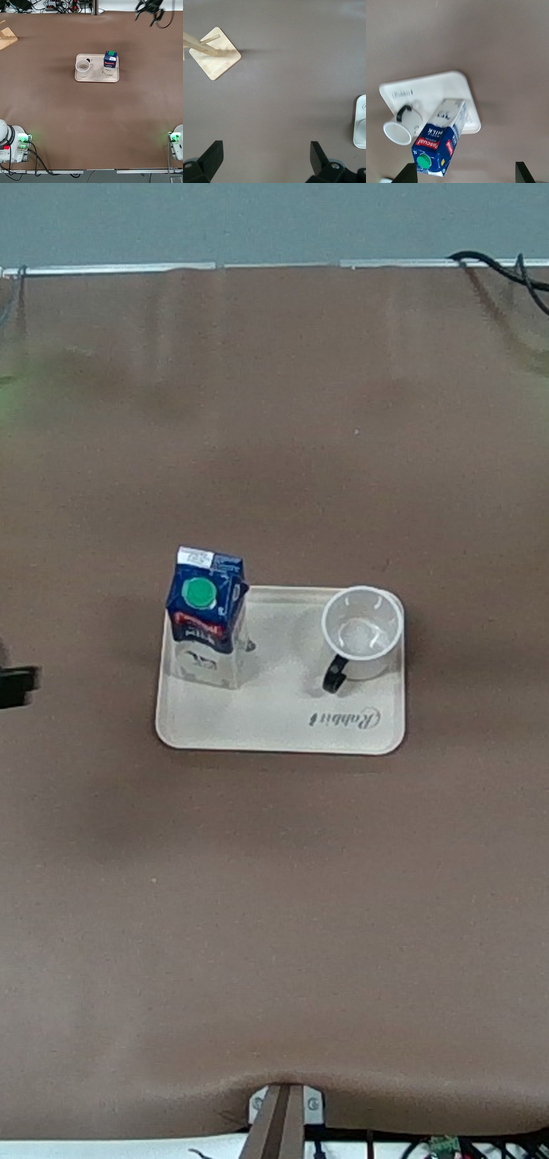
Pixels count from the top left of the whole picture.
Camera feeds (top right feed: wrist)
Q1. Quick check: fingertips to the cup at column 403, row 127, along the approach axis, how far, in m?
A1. 0.340 m

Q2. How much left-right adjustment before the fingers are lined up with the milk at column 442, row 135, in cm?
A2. Left 7.0 cm

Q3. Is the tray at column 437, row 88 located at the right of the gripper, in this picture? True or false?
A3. False

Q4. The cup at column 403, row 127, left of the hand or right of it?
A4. Left

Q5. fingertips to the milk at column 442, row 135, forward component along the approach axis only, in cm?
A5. 22.8 cm

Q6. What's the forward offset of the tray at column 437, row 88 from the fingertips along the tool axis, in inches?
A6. 13.7 in

